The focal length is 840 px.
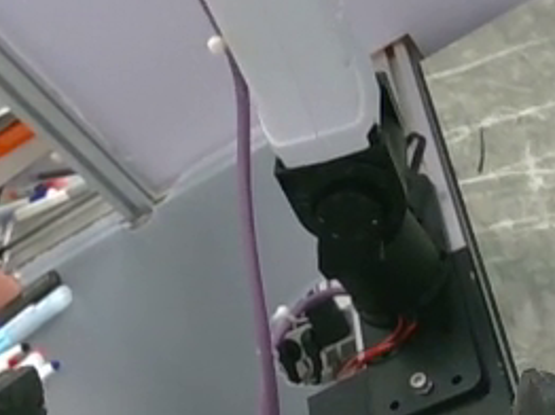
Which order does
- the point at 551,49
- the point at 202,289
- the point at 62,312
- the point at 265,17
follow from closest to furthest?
the point at 265,17
the point at 551,49
the point at 202,289
the point at 62,312

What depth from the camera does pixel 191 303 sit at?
0.678 m

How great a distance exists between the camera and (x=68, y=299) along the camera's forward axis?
794 mm

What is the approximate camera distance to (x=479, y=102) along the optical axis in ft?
2.110

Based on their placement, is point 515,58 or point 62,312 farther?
point 62,312

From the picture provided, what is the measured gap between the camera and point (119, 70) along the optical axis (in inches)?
29.77

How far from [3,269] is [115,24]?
0.354 metres

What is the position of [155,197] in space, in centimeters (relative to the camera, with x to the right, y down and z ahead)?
(-11.9, -0.8, 82.5)

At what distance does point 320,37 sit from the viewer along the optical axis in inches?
15.53

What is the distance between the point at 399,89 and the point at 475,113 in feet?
0.304

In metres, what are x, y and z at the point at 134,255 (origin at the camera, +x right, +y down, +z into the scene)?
(-0.133, 0.046, 0.783)

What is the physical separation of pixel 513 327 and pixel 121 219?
1.541 feet

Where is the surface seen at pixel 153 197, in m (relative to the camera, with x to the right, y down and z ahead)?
(-0.121, -0.008, 0.824)

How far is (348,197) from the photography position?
1.456 ft

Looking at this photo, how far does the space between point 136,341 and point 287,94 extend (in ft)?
1.123

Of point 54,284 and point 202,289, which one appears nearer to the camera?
point 202,289

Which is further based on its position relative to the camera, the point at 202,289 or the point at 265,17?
the point at 202,289

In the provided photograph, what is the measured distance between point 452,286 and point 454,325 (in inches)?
1.21

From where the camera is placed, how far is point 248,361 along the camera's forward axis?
58.9 centimetres

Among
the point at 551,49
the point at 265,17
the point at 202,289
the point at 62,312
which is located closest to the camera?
the point at 265,17

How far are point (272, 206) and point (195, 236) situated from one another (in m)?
0.080

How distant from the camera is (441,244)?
0.544 metres

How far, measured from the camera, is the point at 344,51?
1.327 ft
